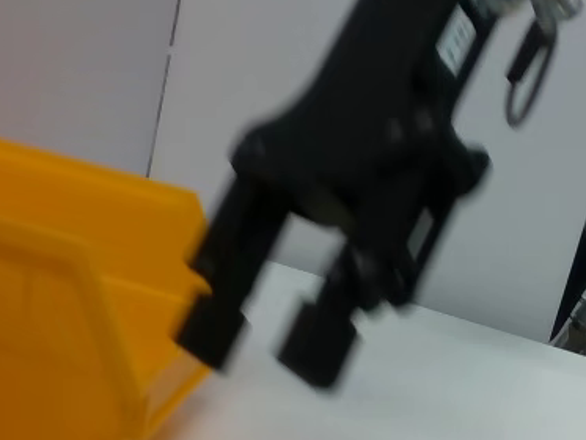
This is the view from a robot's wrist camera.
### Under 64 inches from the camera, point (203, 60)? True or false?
True.

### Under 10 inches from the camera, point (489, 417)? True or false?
False.

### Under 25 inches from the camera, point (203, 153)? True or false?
False.

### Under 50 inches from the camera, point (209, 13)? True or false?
True.

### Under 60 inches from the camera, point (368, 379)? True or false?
True.

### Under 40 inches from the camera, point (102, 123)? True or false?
True.

